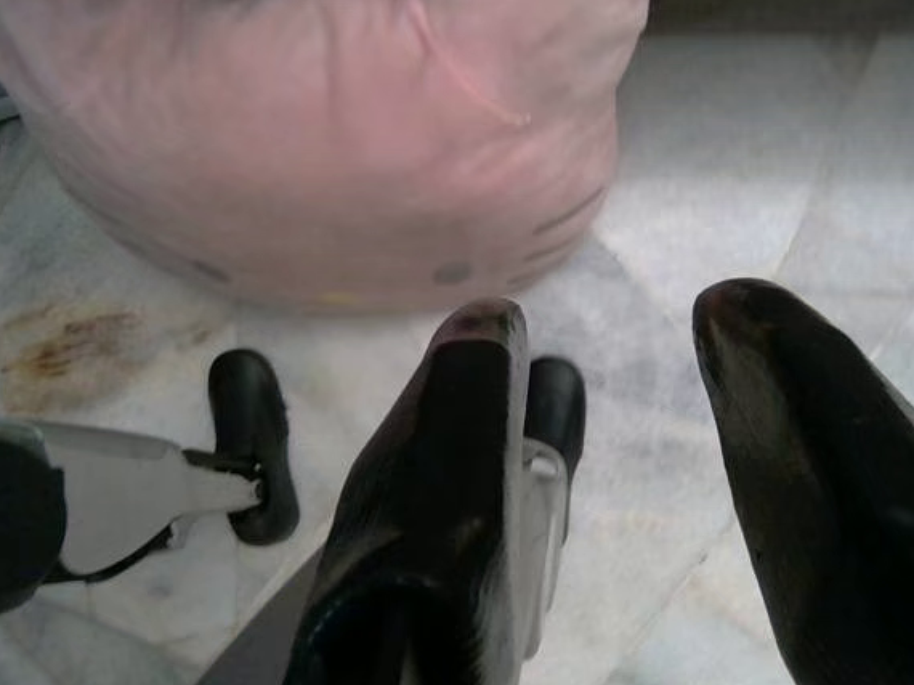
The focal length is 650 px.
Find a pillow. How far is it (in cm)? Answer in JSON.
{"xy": [331, 130], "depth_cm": 37.5}
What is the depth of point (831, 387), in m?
0.068
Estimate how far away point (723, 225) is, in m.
0.638
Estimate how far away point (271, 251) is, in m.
0.448
